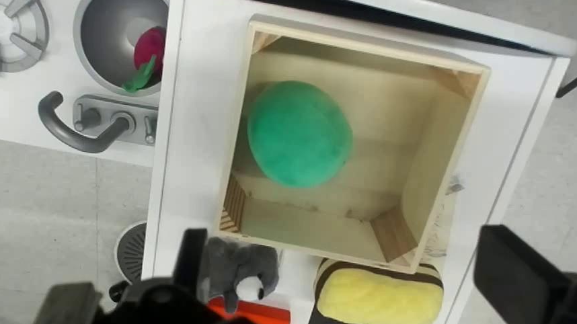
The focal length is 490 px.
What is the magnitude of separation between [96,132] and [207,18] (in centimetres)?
46.4

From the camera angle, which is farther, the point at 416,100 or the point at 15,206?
the point at 15,206

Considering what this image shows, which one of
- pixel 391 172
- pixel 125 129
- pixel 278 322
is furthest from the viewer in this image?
pixel 125 129

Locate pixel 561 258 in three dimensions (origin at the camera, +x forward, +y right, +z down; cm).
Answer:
(128.0, 68.4, 24.5)

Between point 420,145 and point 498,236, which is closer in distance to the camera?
point 498,236

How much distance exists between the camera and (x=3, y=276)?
1347 millimetres

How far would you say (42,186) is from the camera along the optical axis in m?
1.25

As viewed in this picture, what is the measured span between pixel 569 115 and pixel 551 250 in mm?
344

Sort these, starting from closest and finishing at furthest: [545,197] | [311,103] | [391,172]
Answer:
1. [311,103]
2. [391,172]
3. [545,197]

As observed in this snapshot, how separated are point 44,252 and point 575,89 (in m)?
1.38

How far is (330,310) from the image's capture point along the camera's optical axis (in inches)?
13.65

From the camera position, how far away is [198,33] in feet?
1.08

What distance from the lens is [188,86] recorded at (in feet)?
1.11

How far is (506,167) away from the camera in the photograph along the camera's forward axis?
347 millimetres

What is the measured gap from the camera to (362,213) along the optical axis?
36.4 cm

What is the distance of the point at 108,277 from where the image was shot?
134.9 centimetres

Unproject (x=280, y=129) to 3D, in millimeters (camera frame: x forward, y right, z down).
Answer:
(295, -5, -19)

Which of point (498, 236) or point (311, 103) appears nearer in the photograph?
point (498, 236)

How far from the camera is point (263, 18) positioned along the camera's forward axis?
0.30 metres

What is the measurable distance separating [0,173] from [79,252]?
0.29 metres

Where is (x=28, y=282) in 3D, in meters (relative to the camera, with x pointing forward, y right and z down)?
(1.353, -0.747, 0.346)

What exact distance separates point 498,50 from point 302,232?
0.565 feet

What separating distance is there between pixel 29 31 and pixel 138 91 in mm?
167
